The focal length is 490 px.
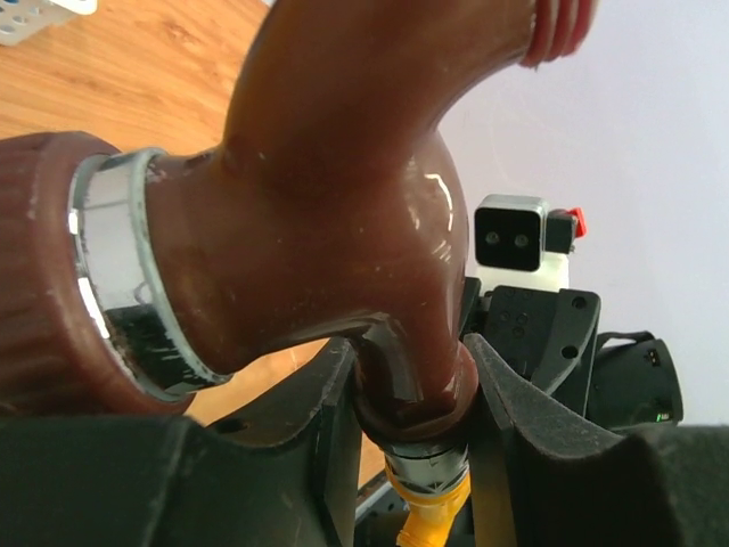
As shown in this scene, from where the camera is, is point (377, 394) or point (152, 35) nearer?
point (377, 394)

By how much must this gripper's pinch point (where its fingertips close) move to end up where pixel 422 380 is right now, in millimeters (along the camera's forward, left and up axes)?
(-52, 5, -1)

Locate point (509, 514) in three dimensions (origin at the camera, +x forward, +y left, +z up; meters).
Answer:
(0.073, -0.022, -0.037)

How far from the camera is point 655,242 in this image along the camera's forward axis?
0.710 meters

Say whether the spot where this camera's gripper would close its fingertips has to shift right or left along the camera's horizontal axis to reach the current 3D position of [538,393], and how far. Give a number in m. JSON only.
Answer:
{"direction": "right", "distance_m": 0.017}

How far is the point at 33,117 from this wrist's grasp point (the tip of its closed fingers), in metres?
0.383

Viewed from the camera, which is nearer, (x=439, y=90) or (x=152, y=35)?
(x=439, y=90)

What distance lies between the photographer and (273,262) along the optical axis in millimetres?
76

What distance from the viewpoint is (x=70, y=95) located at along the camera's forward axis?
1.399 ft

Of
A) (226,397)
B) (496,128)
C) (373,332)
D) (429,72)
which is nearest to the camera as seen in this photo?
(429,72)

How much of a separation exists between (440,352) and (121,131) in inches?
17.85

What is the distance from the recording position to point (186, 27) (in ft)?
1.906

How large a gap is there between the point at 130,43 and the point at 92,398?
52.4 cm

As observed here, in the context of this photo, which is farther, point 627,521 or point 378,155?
point 378,155

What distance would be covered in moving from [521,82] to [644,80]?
0.194m

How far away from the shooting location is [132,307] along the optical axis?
73mm

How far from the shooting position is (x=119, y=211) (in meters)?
0.072

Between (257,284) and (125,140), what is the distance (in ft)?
1.466

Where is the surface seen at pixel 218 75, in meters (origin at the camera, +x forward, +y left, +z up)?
(0.609, 0.172, 0.236)

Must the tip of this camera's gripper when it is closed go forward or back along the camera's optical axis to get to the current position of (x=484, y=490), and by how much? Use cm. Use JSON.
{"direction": "back", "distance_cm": 4.9}

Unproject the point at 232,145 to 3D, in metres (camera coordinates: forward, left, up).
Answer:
(0.073, 0.019, 0.018)

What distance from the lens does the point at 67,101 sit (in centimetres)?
42.2

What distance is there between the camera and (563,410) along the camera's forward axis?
0.084 metres

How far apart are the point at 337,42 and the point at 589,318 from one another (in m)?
0.225

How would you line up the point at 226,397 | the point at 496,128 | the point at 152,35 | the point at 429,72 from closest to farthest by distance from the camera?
the point at 429,72
the point at 226,397
the point at 152,35
the point at 496,128

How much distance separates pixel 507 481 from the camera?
74 mm
